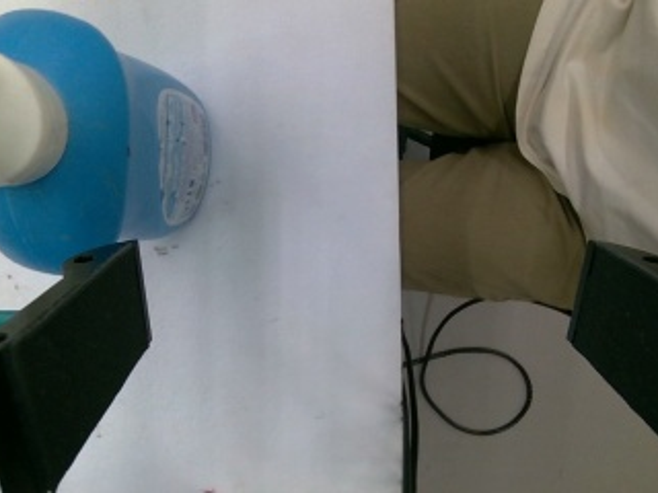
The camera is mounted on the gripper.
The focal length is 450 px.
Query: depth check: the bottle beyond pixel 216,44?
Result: no
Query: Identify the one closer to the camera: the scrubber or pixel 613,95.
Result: not in view
